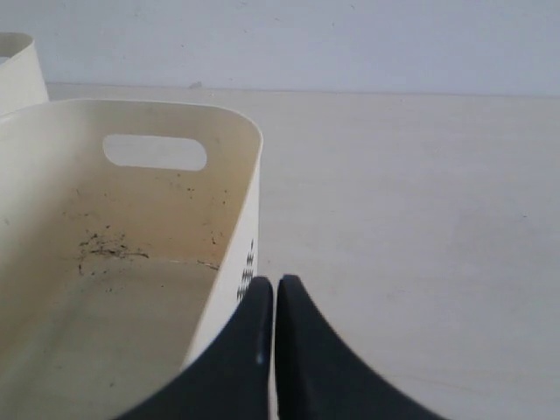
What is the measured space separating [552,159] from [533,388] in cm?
31.4

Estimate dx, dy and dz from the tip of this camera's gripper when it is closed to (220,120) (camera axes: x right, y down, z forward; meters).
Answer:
(-0.039, -0.080, 0.170)

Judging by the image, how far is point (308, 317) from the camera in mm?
92

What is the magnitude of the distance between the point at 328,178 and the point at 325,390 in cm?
41.9

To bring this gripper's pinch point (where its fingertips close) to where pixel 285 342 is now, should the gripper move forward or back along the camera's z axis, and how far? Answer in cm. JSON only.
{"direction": "back", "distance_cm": 2.9}

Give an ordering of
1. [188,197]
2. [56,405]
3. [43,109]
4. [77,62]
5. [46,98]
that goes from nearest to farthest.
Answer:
[56,405]
[43,109]
[188,197]
[46,98]
[77,62]

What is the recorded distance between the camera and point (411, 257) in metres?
0.378

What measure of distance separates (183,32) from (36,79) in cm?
26.7

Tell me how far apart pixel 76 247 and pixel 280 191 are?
7.99 inches

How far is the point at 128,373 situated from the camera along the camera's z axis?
0.913 ft

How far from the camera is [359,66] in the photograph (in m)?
0.633

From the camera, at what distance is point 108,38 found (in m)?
0.656

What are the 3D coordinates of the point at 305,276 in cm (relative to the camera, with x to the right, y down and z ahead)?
(2.3, 7.1, 36.2)

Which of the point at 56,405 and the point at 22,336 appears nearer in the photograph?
the point at 56,405

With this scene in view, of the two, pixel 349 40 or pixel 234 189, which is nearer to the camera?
pixel 234 189

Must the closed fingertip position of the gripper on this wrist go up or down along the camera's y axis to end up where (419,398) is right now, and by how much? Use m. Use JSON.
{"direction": "down", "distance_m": 0.100}

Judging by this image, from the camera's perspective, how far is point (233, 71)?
0.663 m

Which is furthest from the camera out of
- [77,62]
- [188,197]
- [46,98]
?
[77,62]

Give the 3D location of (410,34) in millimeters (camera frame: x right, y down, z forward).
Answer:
(181, -215, 594)

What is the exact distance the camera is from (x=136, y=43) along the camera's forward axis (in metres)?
0.655

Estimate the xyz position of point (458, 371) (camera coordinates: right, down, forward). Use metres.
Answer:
(0.120, 0.121, 0.292)

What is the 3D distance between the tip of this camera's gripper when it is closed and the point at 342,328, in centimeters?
21.7

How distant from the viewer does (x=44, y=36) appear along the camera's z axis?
26.26 inches

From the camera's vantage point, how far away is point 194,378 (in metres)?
0.070

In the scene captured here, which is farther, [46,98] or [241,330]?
[46,98]

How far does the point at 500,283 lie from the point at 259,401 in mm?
346

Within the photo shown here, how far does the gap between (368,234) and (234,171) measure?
6.31 inches
